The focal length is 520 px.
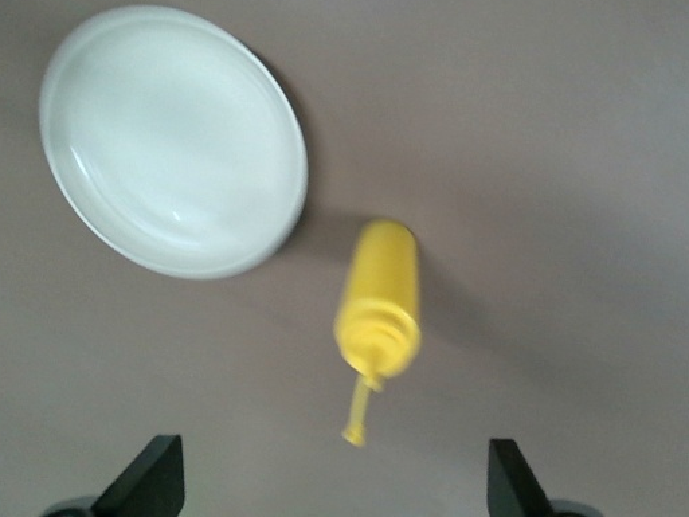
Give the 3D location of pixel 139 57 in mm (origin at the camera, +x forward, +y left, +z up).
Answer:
(378, 146, 144)

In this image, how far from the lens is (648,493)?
511 mm

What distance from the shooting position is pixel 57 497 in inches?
24.47

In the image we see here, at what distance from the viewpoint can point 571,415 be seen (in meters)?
0.48

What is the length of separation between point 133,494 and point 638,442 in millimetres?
509

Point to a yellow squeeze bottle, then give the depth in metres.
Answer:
[379, 301], 0.306 metres

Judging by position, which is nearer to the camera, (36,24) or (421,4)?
(421,4)

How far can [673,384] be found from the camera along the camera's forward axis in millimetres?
452

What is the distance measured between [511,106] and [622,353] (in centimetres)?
24.3

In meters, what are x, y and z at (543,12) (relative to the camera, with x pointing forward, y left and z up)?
(0.341, -0.134, 0.166)

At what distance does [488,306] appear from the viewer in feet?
1.44

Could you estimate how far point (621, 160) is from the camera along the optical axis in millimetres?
375

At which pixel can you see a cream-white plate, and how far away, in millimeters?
(172,138), 408 millimeters

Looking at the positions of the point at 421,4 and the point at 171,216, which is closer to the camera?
the point at 421,4

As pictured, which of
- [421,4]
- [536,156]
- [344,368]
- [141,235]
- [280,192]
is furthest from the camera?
[344,368]

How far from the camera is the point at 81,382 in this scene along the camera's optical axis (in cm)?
53.6

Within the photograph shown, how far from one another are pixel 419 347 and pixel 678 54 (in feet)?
0.98

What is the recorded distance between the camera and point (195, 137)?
1.330 feet

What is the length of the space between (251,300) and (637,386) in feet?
1.18
